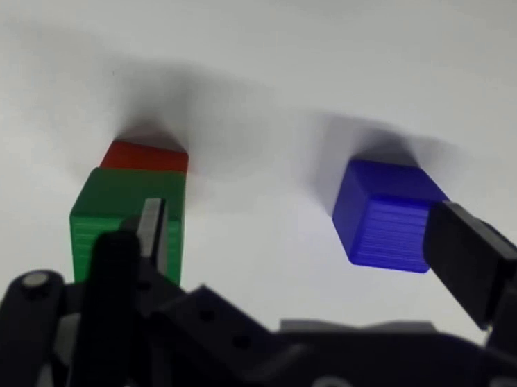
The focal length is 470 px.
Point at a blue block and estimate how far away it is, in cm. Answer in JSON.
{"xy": [389, 192], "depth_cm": 26.7}
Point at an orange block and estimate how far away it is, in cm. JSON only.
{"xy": [127, 156], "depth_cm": 28.8}
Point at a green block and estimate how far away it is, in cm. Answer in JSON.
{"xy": [117, 188], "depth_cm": 23.2}
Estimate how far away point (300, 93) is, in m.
0.29
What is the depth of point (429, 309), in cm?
36.0
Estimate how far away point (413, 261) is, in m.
0.28
